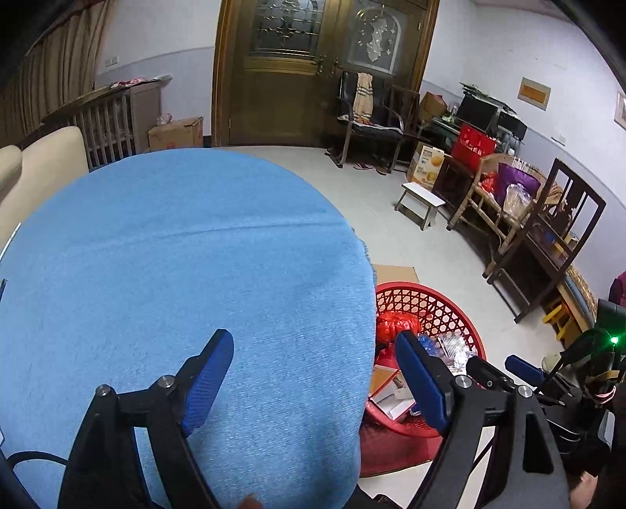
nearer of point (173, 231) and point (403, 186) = point (173, 231)
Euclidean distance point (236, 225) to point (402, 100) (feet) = 9.2
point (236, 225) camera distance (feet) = 1.1
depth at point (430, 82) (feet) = 6.5
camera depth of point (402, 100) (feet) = 6.9
